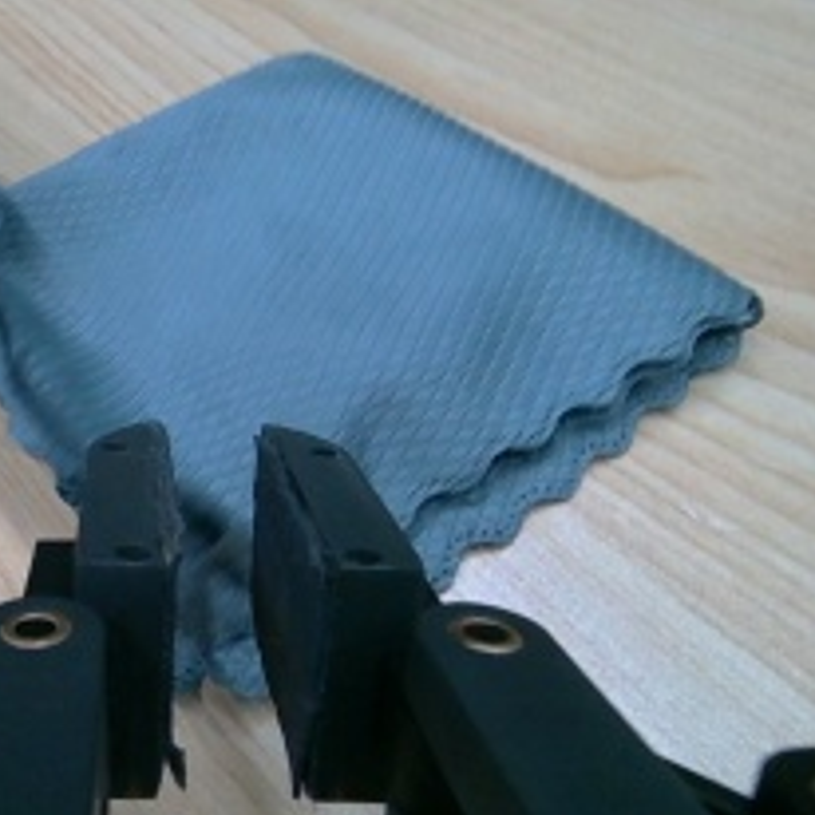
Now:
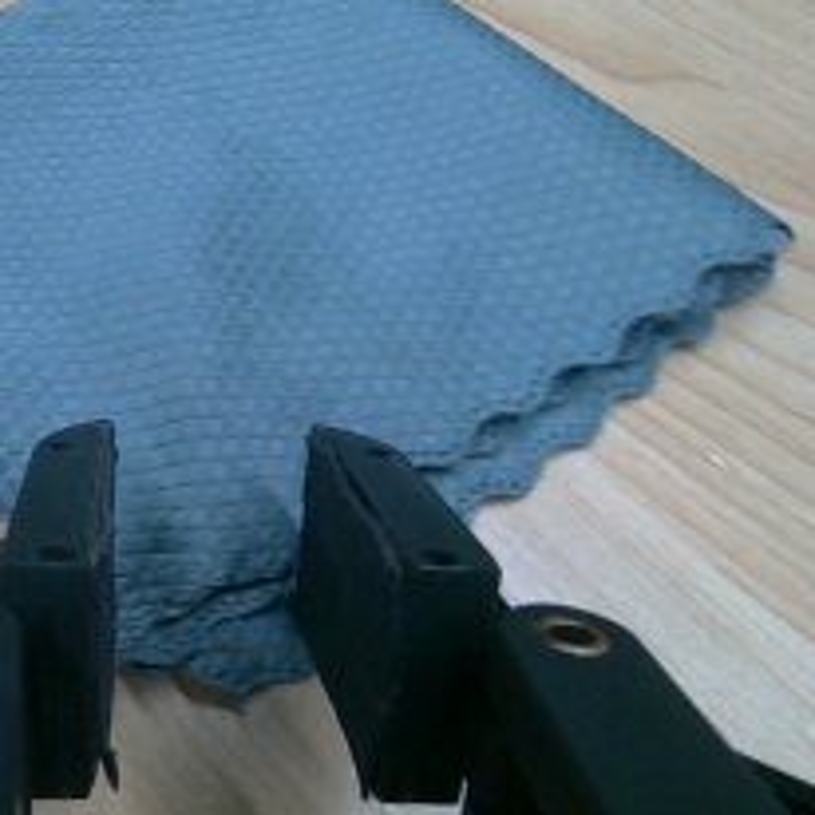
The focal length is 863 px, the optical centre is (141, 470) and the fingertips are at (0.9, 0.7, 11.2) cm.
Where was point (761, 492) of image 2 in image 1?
[730, 537]
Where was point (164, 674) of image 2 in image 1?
[224, 689]
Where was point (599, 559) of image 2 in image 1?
[573, 597]
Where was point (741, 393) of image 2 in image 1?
[714, 451]
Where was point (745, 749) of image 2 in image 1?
[664, 751]
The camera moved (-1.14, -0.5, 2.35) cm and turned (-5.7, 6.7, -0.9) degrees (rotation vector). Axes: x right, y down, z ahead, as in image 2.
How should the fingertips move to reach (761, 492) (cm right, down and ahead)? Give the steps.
Match in image 1: (730, 537)
Lens distortion: small
Without the rotation = (730, 537) rotated by (5.7, -6.7, 0.9) degrees = (591, 457)
Disparity in x = 591 − 761 = -170 px
Pixels from centre = 591 − 141 = 450 px
Depth = (focal length × move right − pixels from centre × move ahead) / disparity = (863 × (-1.14) − 450 × 2.35) / (-170) = (-983.82 − 1057.5) / (-170) = -2041.32 / (-170) = 12.0 cm
Right of the camera = (x − centre x) × depth / focal length = (761 − 141) × 12.0 / 863 = 8.6 cm
Down from the camera = (y − centre y) × depth / focal length = (492 − 470) × 12.0 / 863 = 0.3 cm
From the fingertips = (right, down, depth) − fingertips = (8.6, 0.3, 12.0) − (0.9, 0.7, 11.2) = (7.7, -0.4, 0.8) cm
Would the fingertips close on that exact spot? no
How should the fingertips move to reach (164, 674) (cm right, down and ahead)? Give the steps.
Match in image 1: (224, 689)
Lens distortion: small
Without the rotation = (224, 689) rotated by (5.7, -6.7, 0.9) degrees = (119, 599)
Disparity in y = 599 − 674 = -75 px
Pixels from centre = 599 − 470 = 129 px
Depth = (focal length × move down − pixels from centre × move ahead) / disparity = (863 × (-0.5) − 129 × 2.35) / (-75) = (-431.5 − 303.15) / (-75) = -734.65 / (-75) = 9.8 cm
Right of the camera = (x − centre x) × depth / focal length = (164 − 141) × 9.8 / 863 = 0.3 cm
Down from the camera = (y − centre y) × depth / focal length = (674 − 470) × 9.8 / 863 = 2.3 cm
From the fingertips = (right, down, depth) − fingertips = (0.3, 2.3, 9.8) − (0.9, 0.7, 11.2) = (-0.6, 1.6, -1.4) cm
Would the fingertips close on that exact spot? maybe
